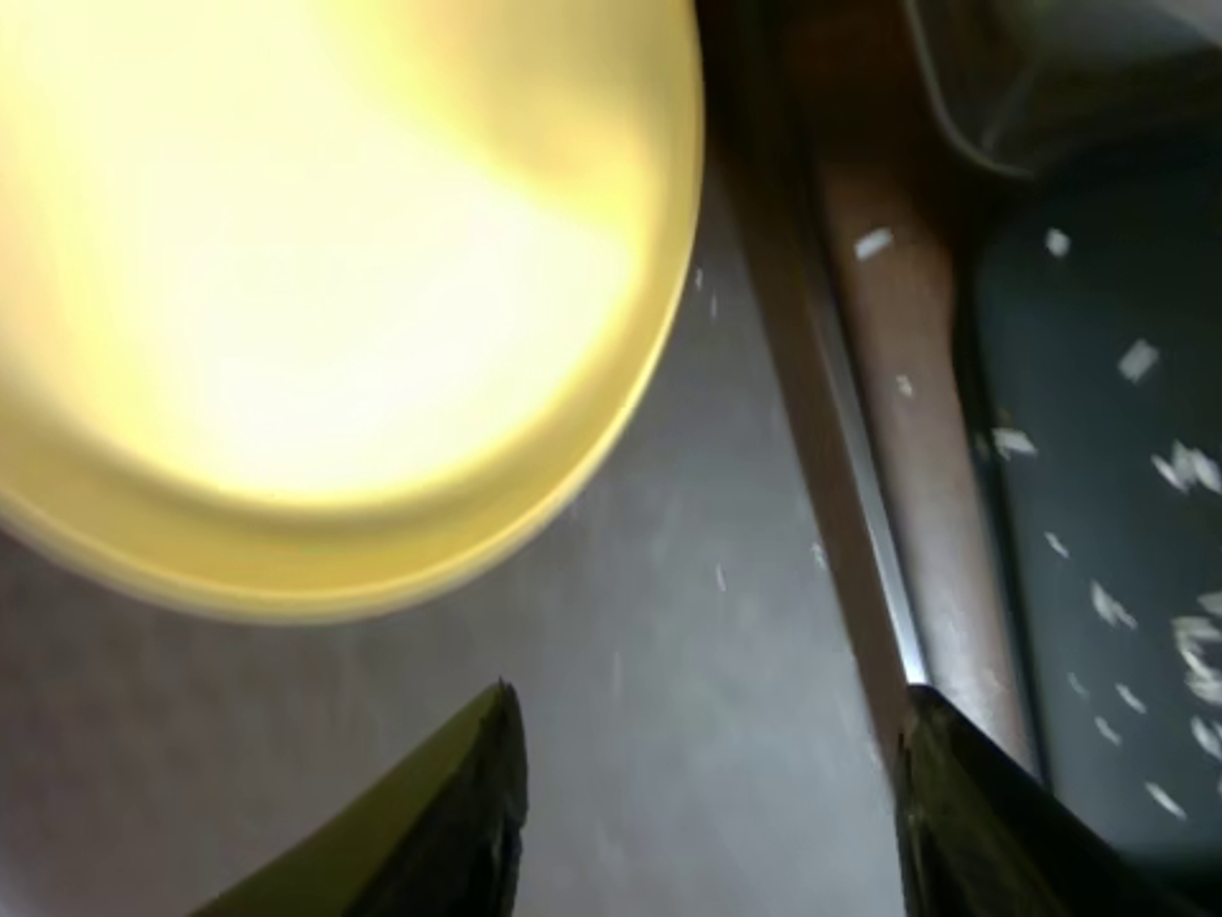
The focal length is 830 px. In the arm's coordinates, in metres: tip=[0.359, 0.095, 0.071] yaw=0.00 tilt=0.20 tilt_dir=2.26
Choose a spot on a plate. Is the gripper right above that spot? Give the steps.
Plate: at (296, 225)
Where the gripper would land: (751, 515)
Gap right in the picture ≈ -0.093 m
Gap up in the picture ≈ 0.058 m
Picture right, in the arm's axes = (cos(yaw), sin(yaw)) = (cos(0.00), sin(0.00)) = (1.000, 0.000)
Picture up, in the arm's axes = (-sin(yaw), cos(yaw)) = (0.000, 1.000)
Move = gap right * picture right + gap up * picture up = -0.093 * (1.000, 0.000) + 0.058 * (0.000, 1.000) = (-0.093, 0.058) m
Goal = tip + move = (0.359, 0.095) + (-0.093, 0.058) = (0.266, 0.153) m
Distance to move = sqrt((-0.093)^2 + 0.058^2) = 0.110 m
Lined up (within 0.02 m)? 0.110 >= 0.02, so no
